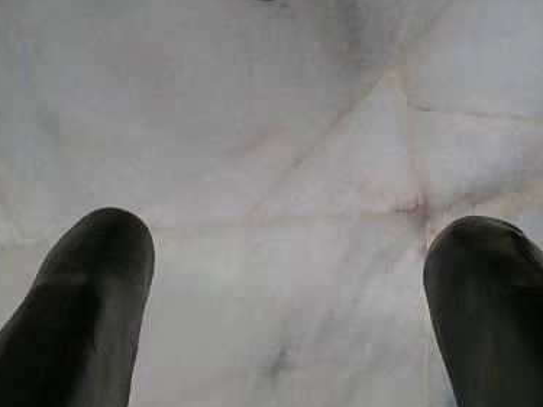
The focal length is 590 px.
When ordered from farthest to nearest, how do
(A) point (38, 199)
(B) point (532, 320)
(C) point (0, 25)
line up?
(A) point (38, 199)
(C) point (0, 25)
(B) point (532, 320)

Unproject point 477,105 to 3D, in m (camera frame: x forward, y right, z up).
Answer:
(0.551, 0.188, 0.090)

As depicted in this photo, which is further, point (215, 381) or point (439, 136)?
point (215, 381)

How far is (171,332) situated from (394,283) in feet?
0.77

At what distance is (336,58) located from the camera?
0.53m

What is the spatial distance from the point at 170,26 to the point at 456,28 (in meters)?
0.25

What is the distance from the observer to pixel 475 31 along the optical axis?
0.53m

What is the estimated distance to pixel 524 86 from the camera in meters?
0.55

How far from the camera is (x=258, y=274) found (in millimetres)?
591

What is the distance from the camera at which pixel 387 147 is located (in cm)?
55.8

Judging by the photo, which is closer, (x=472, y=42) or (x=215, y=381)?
(x=472, y=42)

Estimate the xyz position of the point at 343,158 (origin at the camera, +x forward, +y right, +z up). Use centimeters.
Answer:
(55.8, 6.7, 4.2)

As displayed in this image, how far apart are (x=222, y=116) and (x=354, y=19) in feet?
0.47

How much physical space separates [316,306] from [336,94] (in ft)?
0.71

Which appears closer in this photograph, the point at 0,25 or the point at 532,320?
the point at 532,320

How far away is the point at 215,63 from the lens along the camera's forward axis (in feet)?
1.71

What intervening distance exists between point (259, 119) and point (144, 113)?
0.344 feet

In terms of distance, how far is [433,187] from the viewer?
22.60 inches

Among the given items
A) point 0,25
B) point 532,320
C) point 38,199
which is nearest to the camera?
point 532,320

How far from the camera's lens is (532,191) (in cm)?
58.2

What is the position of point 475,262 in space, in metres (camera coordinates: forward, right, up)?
(0.089, 0.031, -0.009)

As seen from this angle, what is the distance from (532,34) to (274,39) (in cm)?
23.0

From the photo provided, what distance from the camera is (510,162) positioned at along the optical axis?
57.1 cm
